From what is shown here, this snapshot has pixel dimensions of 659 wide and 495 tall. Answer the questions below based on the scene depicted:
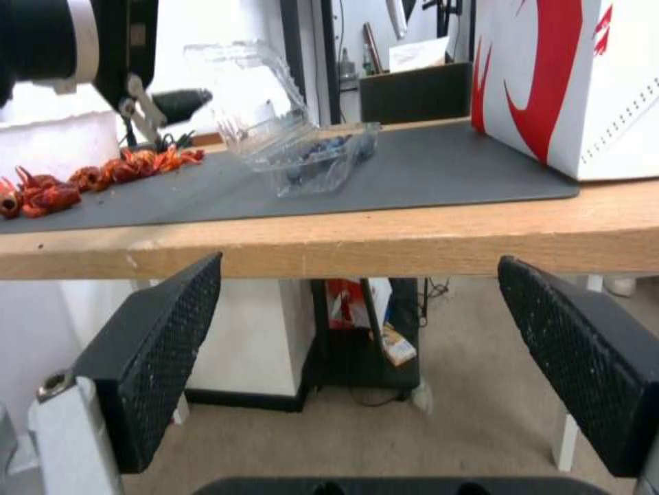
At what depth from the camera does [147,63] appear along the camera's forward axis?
0.238 m

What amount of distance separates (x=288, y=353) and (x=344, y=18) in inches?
78.64

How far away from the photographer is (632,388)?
67 millimetres

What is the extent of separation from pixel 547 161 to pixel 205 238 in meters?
0.295

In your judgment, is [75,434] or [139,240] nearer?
[75,434]

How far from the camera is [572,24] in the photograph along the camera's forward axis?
0.239 m

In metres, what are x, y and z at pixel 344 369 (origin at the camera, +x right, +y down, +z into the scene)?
(0.048, 0.332, 1.234)

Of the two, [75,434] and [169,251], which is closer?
[75,434]

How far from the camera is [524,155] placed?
1.128ft

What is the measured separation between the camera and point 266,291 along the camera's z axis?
3.617 feet

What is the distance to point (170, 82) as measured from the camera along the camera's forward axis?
37.10 inches

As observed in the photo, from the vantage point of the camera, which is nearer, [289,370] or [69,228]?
[69,228]

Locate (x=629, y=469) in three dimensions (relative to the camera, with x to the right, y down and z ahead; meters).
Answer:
(0.063, 0.035, 0.071)

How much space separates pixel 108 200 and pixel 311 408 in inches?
35.67

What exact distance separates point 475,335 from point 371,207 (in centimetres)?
126.7

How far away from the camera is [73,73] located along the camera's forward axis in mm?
191

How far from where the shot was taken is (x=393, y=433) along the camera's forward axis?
1.061 metres
